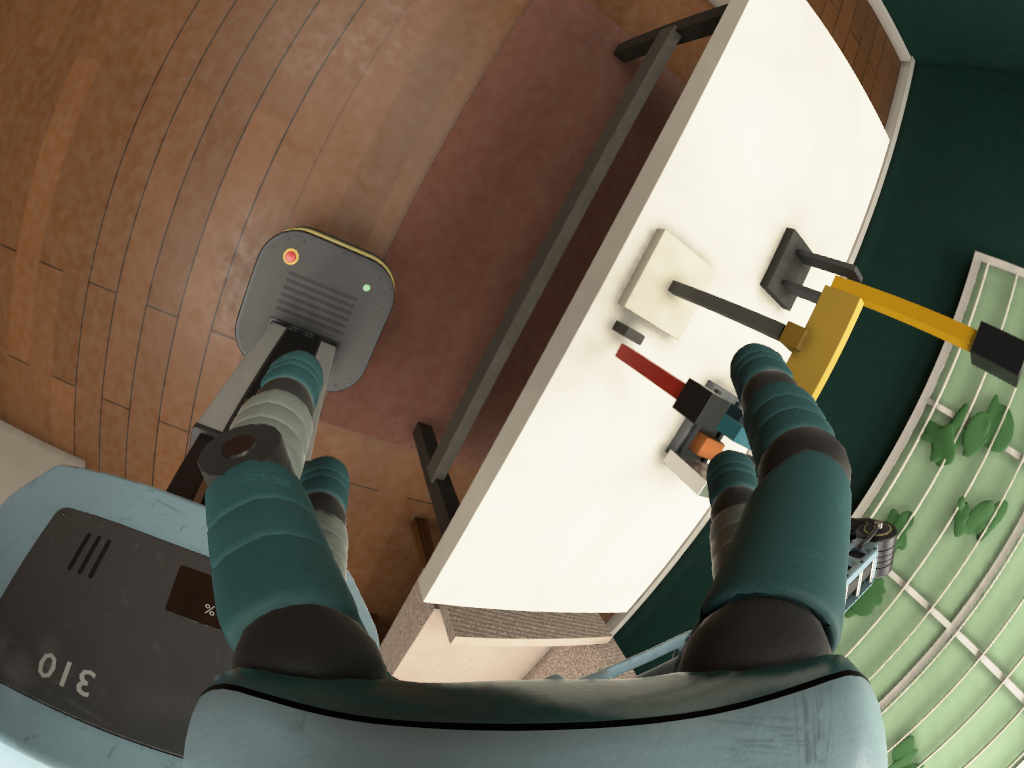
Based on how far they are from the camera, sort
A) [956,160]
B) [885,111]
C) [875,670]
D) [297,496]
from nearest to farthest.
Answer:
1. [297,496]
2. [875,670]
3. [956,160]
4. [885,111]

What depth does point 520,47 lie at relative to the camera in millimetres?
1246

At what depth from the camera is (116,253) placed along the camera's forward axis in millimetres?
1070

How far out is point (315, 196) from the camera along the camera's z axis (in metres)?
1.273

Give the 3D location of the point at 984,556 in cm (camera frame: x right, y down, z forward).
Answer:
(209.3, 76.4, 104.7)

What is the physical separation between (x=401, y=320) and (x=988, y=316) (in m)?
2.794

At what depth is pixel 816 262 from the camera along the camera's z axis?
911 mm

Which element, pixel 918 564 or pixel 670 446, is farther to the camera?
pixel 918 564

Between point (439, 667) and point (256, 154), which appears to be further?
point (439, 667)

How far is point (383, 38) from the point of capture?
111.1 centimetres

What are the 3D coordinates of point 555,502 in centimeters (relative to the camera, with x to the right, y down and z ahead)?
(10.6, 28.8, 105.0)

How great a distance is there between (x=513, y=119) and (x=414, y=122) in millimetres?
343

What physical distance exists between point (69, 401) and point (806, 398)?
84.70 inches

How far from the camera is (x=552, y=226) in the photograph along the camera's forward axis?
1.247m

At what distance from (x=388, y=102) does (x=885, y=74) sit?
332.9 cm

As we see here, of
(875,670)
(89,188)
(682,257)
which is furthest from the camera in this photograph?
(875,670)

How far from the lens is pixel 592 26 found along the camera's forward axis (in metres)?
1.272

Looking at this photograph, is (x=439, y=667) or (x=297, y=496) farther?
(x=439, y=667)

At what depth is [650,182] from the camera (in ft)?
2.665

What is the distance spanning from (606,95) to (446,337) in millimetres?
1117

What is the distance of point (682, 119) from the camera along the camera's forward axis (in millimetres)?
775

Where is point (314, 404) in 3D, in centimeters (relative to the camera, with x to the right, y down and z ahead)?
(-5.2, 0.5, 10.9)

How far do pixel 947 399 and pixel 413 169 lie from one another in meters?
2.596
